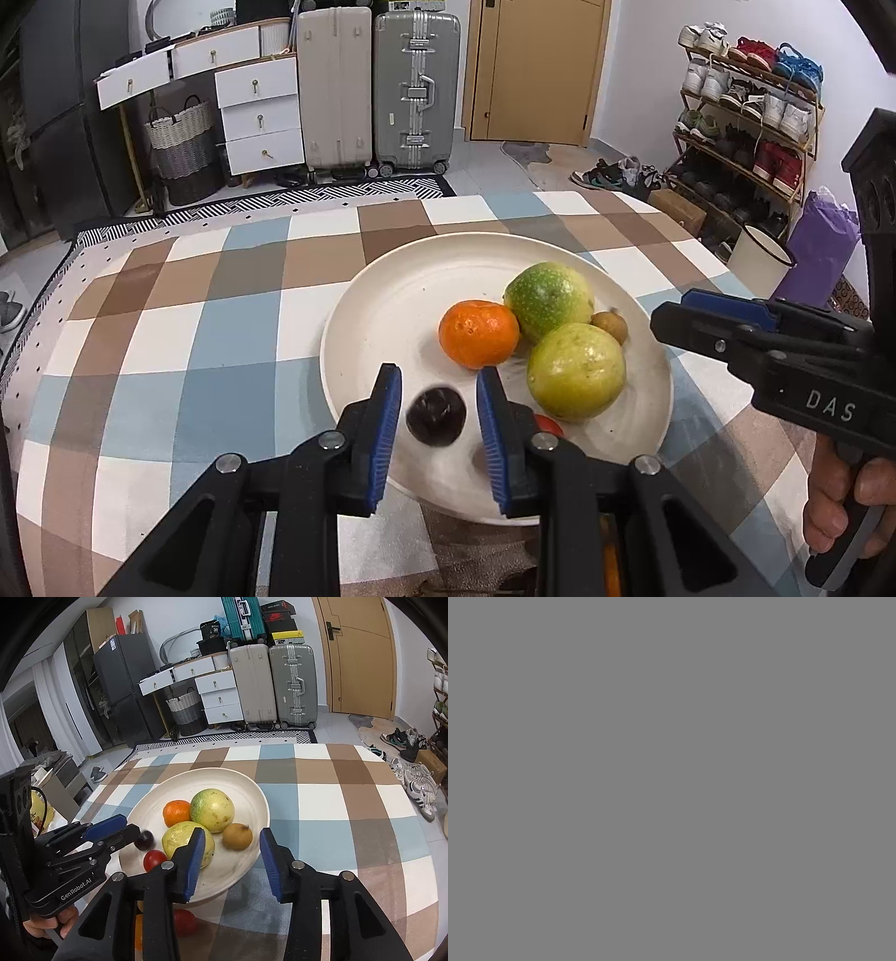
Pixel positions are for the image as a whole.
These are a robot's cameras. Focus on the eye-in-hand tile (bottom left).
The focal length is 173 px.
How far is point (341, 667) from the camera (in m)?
1.513
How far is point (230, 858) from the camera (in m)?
0.190
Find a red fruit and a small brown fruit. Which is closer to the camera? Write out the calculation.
Red fruit: at (183, 922), depth ≈ 12.2 cm
Small brown fruit: at (237, 836), depth ≈ 18.1 cm
Depths: 12.2 < 18.1
Closer: red fruit
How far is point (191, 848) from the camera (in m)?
0.095
